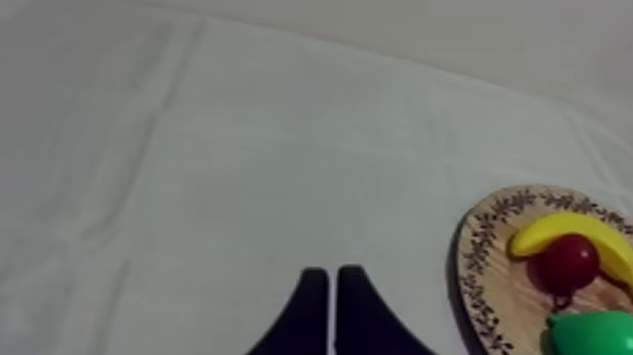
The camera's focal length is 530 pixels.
- the spot at (499,230) or the spot at (4,2) nearer camera: the spot at (499,230)
- the spot at (263,286) ↔ the spot at (564,253) distance: 24.0 cm
- the spot at (225,156) camera distance: 44.4 cm
- distance between the spot at (579,216) and the spot at (499,230): 9.1 cm
